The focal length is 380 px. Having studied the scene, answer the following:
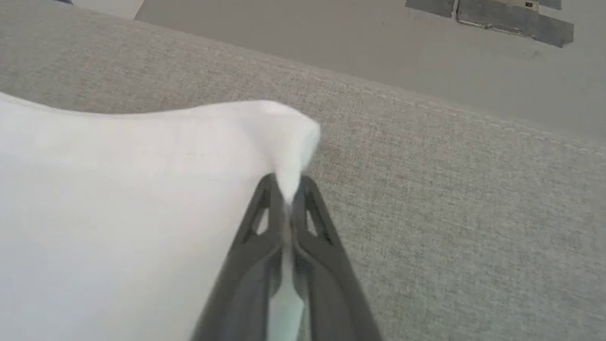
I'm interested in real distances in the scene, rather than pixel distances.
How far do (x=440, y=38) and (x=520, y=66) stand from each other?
120 mm

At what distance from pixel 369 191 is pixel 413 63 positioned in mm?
485

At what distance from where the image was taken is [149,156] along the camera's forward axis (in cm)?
14.3

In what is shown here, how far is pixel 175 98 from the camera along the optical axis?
0.150m

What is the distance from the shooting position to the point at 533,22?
598 mm

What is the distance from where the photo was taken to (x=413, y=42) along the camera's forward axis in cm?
58.3

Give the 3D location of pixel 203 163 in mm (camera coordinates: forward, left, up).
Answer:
(141, 37, 3)

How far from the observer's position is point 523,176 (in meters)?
0.148

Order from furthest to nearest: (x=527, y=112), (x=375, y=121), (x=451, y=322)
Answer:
(x=527, y=112) > (x=375, y=121) > (x=451, y=322)

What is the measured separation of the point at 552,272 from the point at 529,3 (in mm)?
623

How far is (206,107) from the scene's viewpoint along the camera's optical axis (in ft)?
0.486

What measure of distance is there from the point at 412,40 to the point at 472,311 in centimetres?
52.9

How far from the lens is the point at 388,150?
0.147 meters

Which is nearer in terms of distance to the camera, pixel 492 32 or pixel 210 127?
pixel 210 127

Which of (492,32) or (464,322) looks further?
(492,32)

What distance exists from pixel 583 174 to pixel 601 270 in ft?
0.118

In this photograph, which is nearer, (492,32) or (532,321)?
(532,321)

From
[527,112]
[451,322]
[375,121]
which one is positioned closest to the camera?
[451,322]

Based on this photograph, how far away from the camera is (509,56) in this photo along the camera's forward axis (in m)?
0.580

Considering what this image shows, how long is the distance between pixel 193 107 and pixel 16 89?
78 millimetres

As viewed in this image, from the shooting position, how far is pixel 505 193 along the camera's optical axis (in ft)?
0.474

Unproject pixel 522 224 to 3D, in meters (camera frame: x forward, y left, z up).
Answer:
(0.140, -0.077, -0.019)

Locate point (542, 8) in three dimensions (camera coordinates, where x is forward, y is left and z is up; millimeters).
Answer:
(607, -374, 255)
